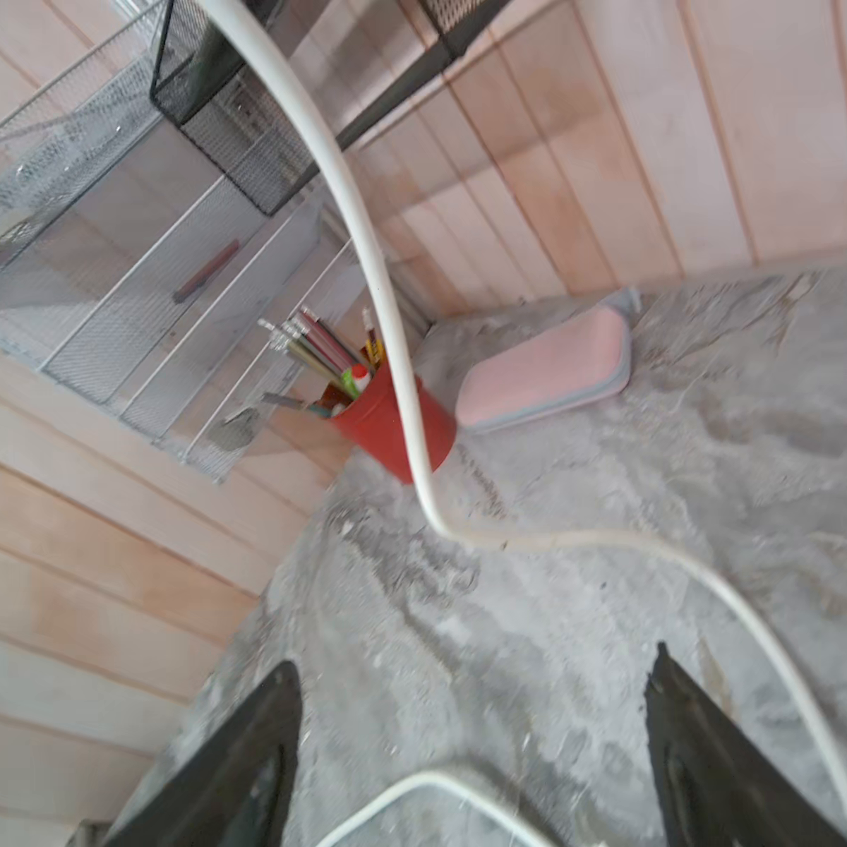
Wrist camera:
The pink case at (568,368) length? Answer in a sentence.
Physically, the pink case at (568,368) is about 176 millimetres in length.
